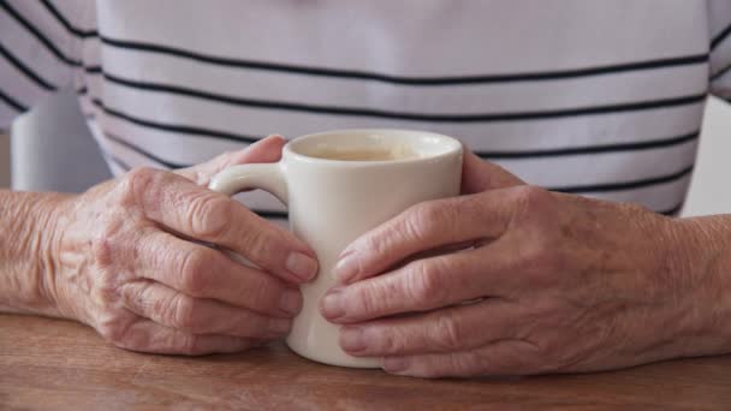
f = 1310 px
The mug rim @ (x=304, y=158): how long, in cm? A rough figure will do. Leave out the unit. 8
The white ceramic mug @ (x=346, y=207): how long, in cm? A rough figure will do. Leave out the unit. 11
How wide is the white ceramic mug @ (x=346, y=207), for grasping purposes, in cm? A rough figure will do. Leave out the unit. 7
Please estimate how far the mug handle @ (x=253, y=179) lies from the mug rim @ (x=304, y=158). [cm] A rough figure will do. Leave out the unit. 4
what is distance of the white ceramic mug @ (x=346, y=207) to the camera
[cm] A rough figure will do. Leave out the unit. 60
